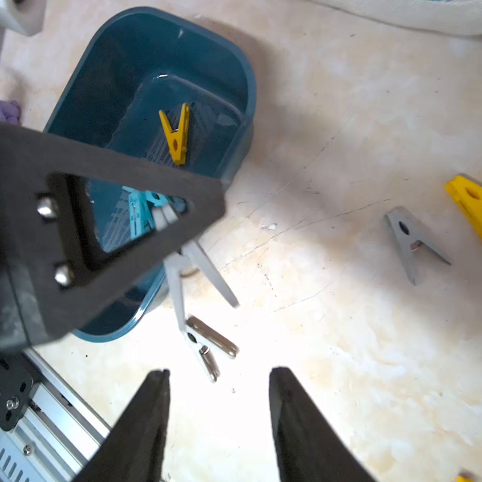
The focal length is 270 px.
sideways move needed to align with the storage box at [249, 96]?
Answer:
About 1.8 cm right.
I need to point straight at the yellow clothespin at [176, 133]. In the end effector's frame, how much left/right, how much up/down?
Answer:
Move 4.4 cm left and 5.5 cm up.
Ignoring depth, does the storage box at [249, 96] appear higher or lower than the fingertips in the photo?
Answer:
The storage box at [249, 96] is higher in the photo.
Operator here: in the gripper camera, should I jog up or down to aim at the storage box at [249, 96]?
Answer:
Up in the wrist-cam view.
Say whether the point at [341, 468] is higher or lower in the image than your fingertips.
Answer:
The point at [341, 468] is lower in the image.
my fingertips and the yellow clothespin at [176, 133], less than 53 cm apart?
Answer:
yes
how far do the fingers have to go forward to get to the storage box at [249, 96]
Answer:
Looks like 14.8 cm.
